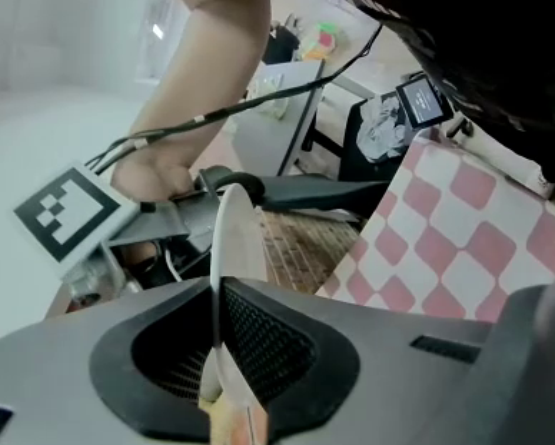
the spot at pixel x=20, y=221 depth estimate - 2.9 inches
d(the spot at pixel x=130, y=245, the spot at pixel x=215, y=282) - 2.3 inches
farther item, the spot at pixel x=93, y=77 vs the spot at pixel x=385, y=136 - The spot at pixel x=93, y=77
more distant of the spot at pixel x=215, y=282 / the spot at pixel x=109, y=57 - The spot at pixel x=109, y=57
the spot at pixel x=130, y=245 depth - 4.5 inches
